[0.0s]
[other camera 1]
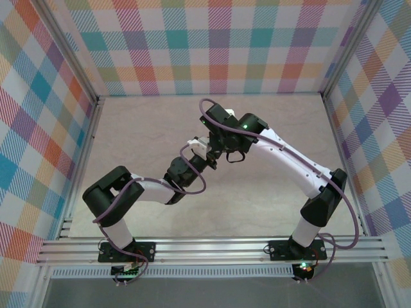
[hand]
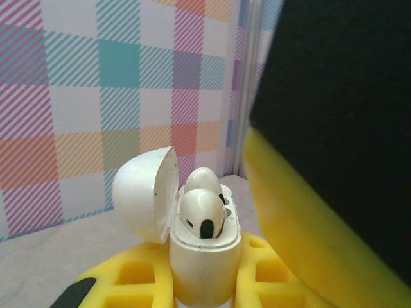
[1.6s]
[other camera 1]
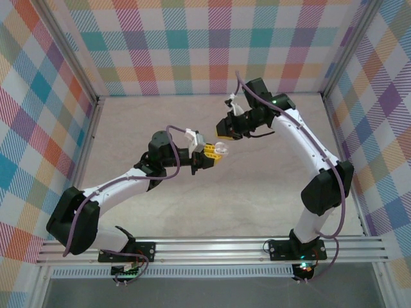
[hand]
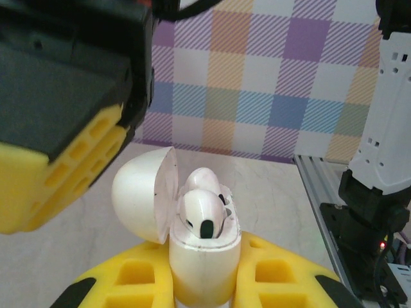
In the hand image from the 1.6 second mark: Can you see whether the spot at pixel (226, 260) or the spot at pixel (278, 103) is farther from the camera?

the spot at pixel (278, 103)

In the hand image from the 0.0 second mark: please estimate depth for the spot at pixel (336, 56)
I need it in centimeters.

2.6 centimetres

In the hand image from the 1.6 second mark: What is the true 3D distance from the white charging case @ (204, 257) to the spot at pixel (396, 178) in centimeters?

35.6 centimetres

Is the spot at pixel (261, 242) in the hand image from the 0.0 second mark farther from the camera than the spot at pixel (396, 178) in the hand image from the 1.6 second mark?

no

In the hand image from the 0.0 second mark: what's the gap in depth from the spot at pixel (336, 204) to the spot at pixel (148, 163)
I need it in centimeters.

4.5 centimetres

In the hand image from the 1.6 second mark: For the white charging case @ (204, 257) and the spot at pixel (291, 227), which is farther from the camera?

the spot at pixel (291, 227)

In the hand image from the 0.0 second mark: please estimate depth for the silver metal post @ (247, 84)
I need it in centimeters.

74.7 centimetres

